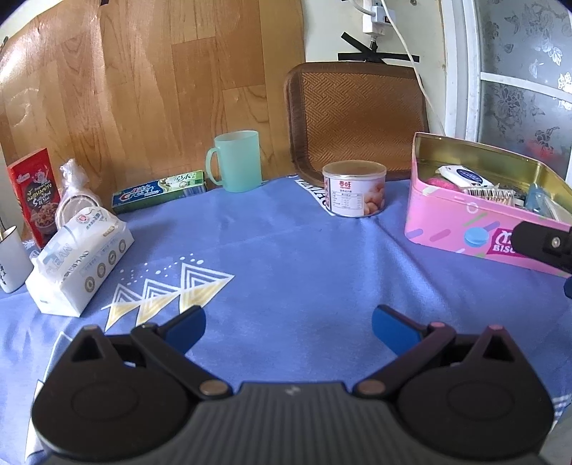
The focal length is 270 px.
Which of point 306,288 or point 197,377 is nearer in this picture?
point 197,377

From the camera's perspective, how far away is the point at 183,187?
0.465m

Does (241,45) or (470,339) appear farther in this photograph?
(241,45)

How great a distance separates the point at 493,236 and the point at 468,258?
39mm

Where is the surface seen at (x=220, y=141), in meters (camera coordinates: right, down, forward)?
(-0.125, -0.178, 0.419)

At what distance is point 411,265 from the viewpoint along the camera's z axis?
23.9 centimetres

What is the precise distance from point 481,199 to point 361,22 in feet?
1.681

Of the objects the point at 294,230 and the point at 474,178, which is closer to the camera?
the point at 294,230

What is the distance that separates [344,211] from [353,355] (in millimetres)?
204

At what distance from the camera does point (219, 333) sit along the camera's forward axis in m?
0.201

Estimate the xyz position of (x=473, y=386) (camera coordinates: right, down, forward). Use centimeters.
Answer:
(4.7, 3.7, 5.1)

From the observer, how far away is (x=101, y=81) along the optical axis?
1.177ft

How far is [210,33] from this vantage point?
380mm

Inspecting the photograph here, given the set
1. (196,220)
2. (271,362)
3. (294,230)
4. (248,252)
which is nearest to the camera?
(271,362)

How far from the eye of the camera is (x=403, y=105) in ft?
1.754

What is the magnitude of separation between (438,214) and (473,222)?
0.040 metres

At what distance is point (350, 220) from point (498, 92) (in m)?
0.587

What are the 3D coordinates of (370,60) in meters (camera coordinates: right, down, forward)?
(0.176, -0.422, 0.484)

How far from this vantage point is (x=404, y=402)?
5.1cm

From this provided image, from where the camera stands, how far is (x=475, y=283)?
0.217m

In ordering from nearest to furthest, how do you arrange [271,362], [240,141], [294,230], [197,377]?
[197,377] → [271,362] → [294,230] → [240,141]

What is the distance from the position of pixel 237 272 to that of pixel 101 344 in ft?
0.645

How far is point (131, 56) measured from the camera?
1.166 feet
